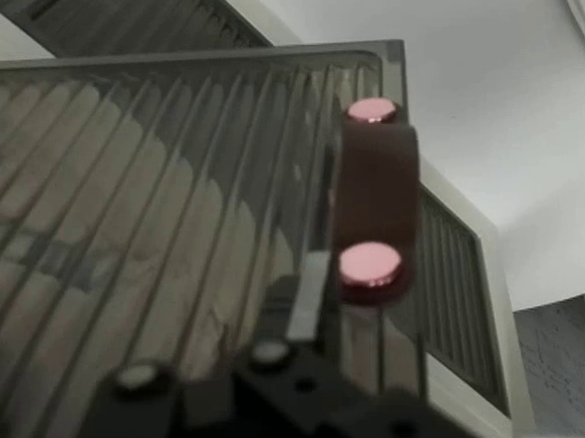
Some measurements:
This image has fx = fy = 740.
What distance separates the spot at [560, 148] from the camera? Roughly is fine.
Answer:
0.64 m
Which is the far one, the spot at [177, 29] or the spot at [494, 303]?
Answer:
the spot at [494, 303]
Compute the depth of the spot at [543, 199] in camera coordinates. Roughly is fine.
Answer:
0.67 m
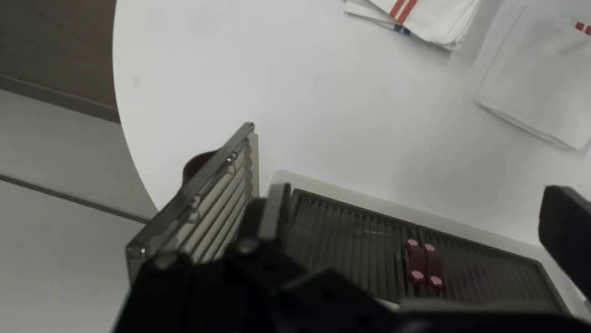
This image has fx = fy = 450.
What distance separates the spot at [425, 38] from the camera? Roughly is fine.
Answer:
0.58 m
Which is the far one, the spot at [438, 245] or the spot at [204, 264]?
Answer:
the spot at [438, 245]
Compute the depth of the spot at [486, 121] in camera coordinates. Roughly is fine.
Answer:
0.67 m
